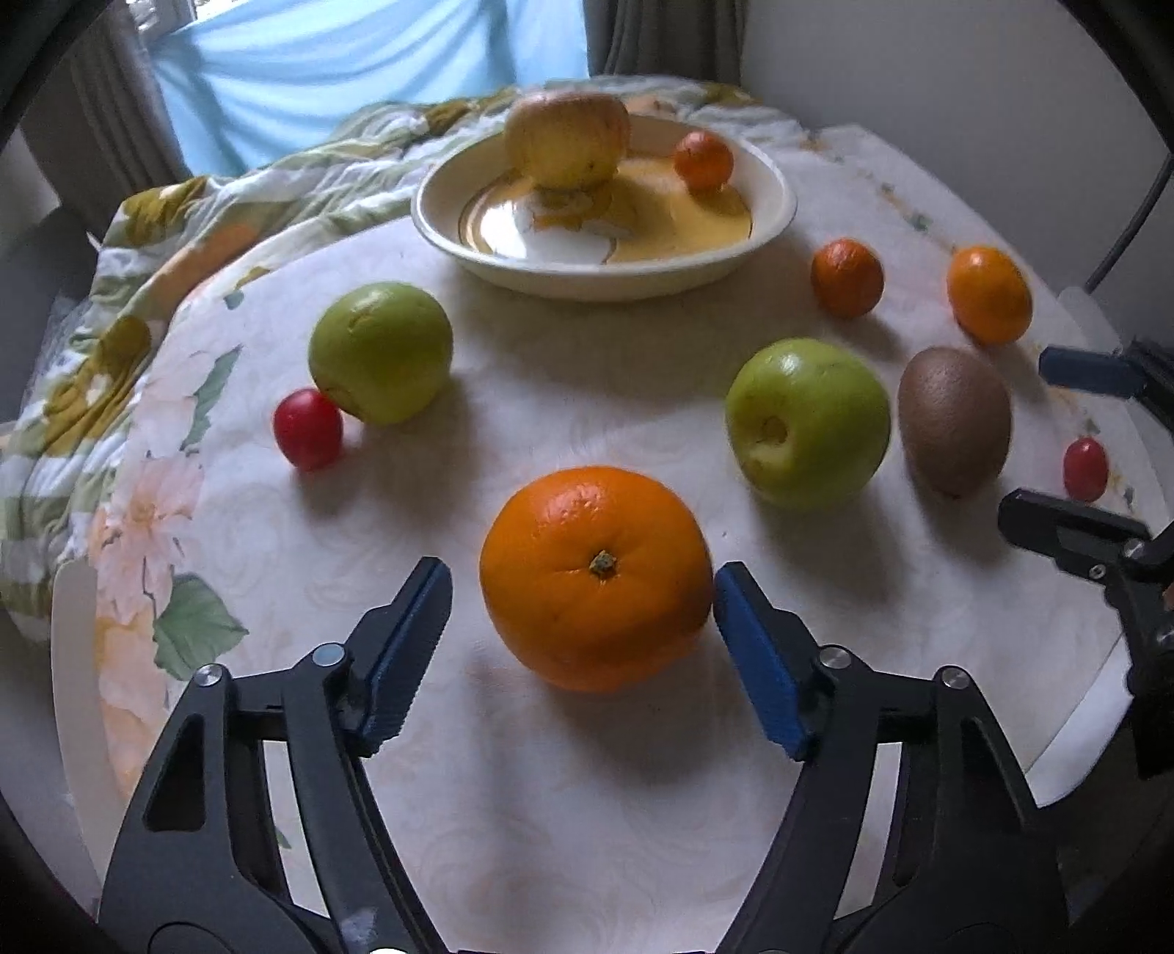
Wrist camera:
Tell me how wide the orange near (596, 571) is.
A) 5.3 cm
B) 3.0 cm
A
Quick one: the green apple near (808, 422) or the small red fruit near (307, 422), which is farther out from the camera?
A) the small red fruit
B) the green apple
A
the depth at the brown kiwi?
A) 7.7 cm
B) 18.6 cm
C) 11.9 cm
C
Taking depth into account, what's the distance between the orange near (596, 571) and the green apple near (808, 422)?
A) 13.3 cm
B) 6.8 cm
B
